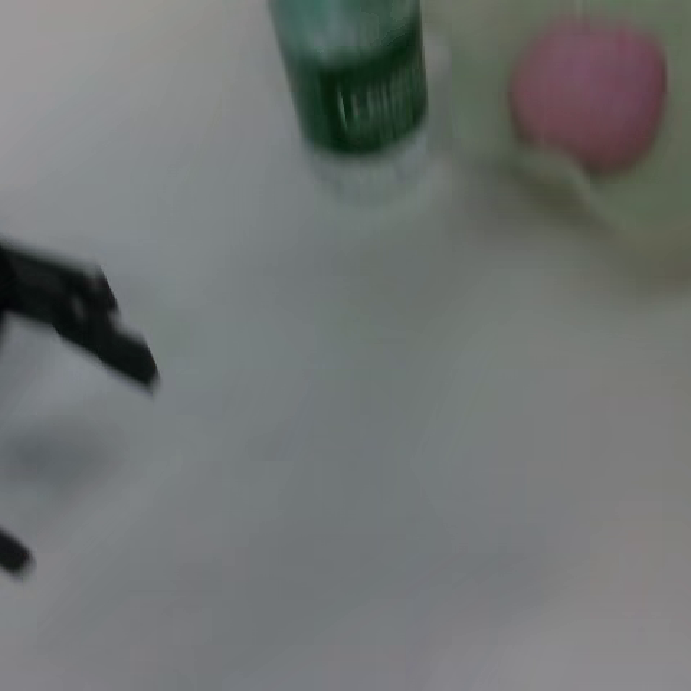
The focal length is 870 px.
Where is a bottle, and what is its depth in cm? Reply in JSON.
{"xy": [353, 58], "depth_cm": 33.9}
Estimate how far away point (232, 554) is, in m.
0.33
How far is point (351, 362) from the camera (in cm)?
36.1
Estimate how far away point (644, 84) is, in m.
0.35
